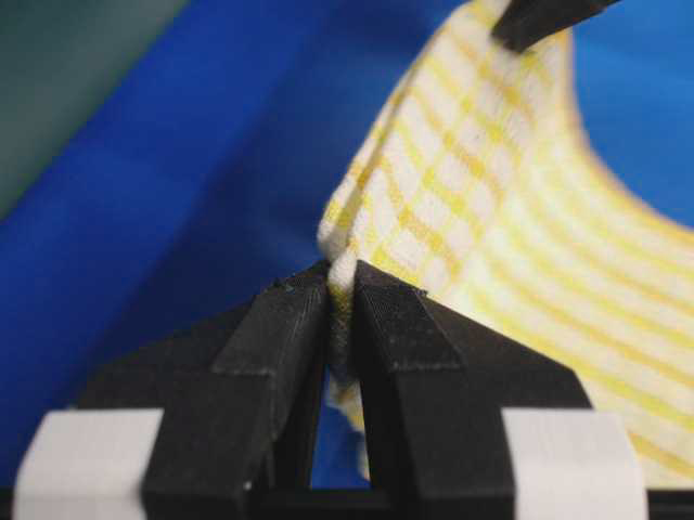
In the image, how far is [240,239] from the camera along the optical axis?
25.8cm

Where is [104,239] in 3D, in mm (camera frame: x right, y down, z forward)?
(-87, -6, 259)

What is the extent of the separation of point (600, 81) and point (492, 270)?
0.11 meters

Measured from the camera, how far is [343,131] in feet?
0.92

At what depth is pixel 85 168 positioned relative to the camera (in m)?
0.27

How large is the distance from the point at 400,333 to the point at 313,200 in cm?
17.3

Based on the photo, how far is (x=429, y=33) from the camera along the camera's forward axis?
0.994ft

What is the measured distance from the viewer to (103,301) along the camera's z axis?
248 mm

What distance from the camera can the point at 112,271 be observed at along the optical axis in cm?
25.4

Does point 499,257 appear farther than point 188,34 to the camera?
No

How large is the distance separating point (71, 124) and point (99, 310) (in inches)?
3.31

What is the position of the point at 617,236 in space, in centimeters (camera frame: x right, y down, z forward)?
(10.1, -0.7, 24.6)

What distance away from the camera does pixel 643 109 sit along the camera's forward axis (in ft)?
0.93

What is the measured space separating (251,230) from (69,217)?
0.07 m

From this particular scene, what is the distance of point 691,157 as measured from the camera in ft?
0.89

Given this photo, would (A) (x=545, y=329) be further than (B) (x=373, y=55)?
No

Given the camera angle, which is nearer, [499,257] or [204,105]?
[499,257]

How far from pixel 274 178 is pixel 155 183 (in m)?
0.05

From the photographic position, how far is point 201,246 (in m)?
0.26

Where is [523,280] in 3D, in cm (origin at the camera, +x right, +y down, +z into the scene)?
(6.4, 0.8, 23.5)

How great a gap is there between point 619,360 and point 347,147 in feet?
0.42
